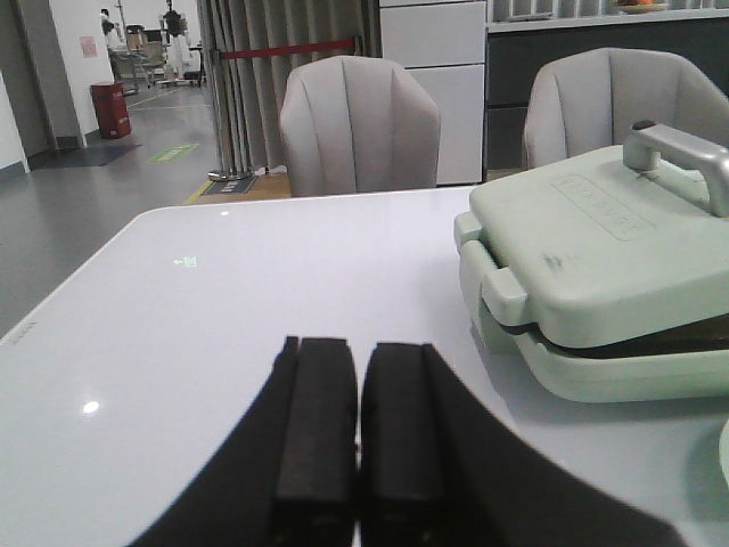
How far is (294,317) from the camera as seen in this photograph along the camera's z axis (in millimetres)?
538

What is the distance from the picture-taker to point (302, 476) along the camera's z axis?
75mm

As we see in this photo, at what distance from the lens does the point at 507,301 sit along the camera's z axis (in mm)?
370

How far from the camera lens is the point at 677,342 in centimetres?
35.0

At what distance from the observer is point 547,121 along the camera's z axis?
1.269 m

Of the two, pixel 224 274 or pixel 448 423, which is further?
pixel 224 274

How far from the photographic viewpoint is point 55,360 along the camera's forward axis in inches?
19.25

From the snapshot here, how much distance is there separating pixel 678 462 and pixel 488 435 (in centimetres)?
32.2

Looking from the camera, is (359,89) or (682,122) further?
(359,89)

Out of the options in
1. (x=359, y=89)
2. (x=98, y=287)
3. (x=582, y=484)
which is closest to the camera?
(x=582, y=484)

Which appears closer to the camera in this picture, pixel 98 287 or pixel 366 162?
pixel 98 287

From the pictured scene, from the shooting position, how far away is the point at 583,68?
1315 millimetres

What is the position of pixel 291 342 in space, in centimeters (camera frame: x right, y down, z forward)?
(-1.5, 1.9, 11.2)

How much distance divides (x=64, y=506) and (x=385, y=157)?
147.0cm

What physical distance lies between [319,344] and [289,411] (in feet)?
0.079

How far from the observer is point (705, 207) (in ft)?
1.245

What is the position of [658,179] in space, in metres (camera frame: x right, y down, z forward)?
(0.229, -0.054, 0.439)

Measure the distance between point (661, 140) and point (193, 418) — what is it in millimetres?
399

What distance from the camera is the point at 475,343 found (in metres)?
0.472

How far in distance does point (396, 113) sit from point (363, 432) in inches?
64.75

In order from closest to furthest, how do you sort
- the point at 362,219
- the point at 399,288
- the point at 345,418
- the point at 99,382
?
the point at 345,418 → the point at 99,382 → the point at 399,288 → the point at 362,219

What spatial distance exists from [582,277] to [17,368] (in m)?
0.459

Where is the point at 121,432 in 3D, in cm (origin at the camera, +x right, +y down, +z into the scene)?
(-17.2, 13.0, 39.7)
